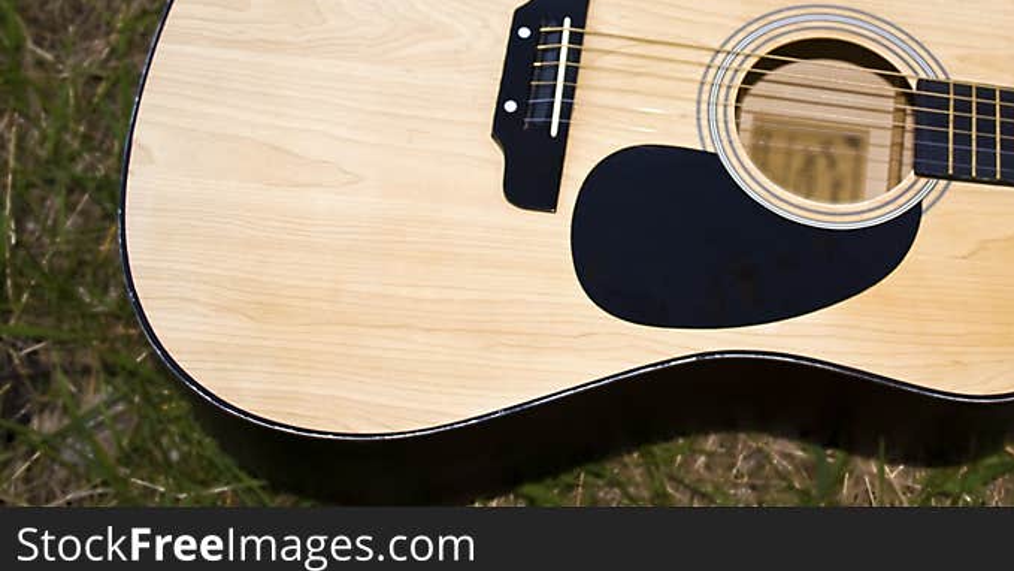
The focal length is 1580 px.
Q: Along the viewing direction, how far away is the guitar bridge in centimeters?
A: Approximately 81.1cm
Q: What is the distance between the camera and the black pickguard in centimeters?
A: Approximately 79.6cm
Q: Can you tell how far the guitar body is from the camera in centimeters?
A: Approximately 79.9cm
Q: From this vantage point, how far off is the surface at (x=468, y=23) in centimeters?
A: Approximately 82.2cm
Q: The guitar bridge at (x=541, y=87) is how far from the black pickguard at (x=714, y=247) in centimeters?
A: Approximately 12.0cm
Q: I'd like to know which is nearer the camera: the surface at (x=345, y=156) or the surface at (x=60, y=192).
A: The surface at (x=345, y=156)
Q: What's the spatial distance between the surface at (x=60, y=192) and the guitar body at (x=645, y=201) in centimeters?
A: Approximately 40.0cm
